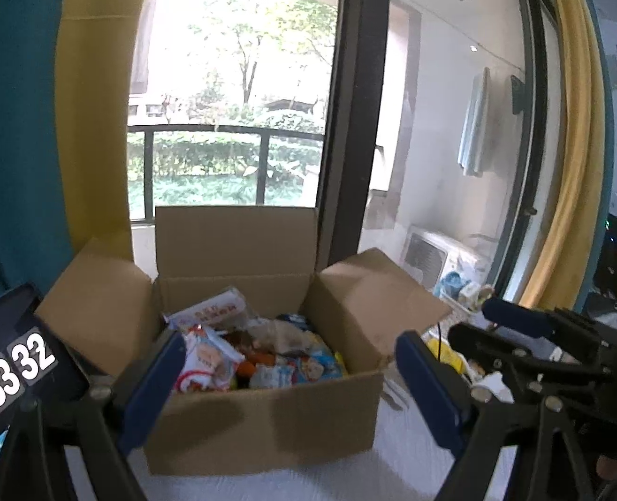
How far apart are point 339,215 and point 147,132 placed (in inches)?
59.99

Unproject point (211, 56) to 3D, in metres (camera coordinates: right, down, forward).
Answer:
(-0.558, -1.174, 1.370)

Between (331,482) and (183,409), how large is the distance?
7.97 inches

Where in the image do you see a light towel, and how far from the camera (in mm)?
(476, 123), 1329 mm

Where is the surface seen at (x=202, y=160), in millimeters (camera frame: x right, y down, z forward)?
(-657, -572, 1658)

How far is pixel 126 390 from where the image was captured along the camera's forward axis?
67 mm

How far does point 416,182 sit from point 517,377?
2307mm

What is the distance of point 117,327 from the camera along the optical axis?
250 millimetres

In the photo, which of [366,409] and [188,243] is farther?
[188,243]

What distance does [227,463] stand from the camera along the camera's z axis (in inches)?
8.99

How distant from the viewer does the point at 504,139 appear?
4.526 ft

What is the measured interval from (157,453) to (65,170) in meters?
0.324

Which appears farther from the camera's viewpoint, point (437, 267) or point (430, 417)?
point (437, 267)

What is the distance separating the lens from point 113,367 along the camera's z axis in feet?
0.674

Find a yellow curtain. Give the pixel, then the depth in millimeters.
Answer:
(98, 118), 236 millimeters

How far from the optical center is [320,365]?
1.180 feet

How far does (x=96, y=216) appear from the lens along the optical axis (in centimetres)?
29.8

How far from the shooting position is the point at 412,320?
34.1 centimetres

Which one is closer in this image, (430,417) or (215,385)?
(430,417)
